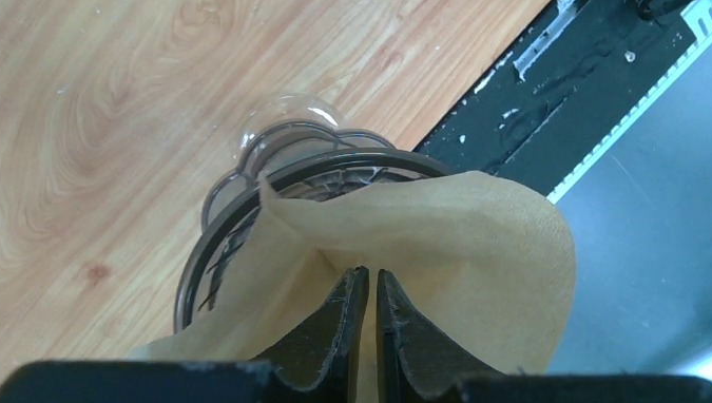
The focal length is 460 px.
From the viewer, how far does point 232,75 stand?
303 mm

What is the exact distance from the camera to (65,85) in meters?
0.284

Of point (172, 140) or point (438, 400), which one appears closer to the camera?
point (438, 400)

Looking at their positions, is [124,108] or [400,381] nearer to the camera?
[400,381]

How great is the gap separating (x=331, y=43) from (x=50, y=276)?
253 mm

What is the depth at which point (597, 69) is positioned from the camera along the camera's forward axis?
0.354 meters

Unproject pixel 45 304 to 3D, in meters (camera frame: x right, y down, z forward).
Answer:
(-0.221, 0.073, 0.327)

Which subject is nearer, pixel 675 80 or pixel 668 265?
pixel 675 80

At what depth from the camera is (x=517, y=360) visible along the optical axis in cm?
13.7

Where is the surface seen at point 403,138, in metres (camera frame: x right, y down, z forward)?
(0.036, -0.047, 0.344)

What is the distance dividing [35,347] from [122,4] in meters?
0.251

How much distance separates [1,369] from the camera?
1.100 ft

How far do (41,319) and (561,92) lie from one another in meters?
0.424

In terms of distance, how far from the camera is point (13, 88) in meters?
0.279

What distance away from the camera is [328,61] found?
31.4 cm

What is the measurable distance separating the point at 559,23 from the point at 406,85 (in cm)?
12.6

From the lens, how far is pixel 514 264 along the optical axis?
0.485 ft

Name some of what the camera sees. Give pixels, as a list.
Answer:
- dripper (286, 150)
- coffee filter (465, 242)
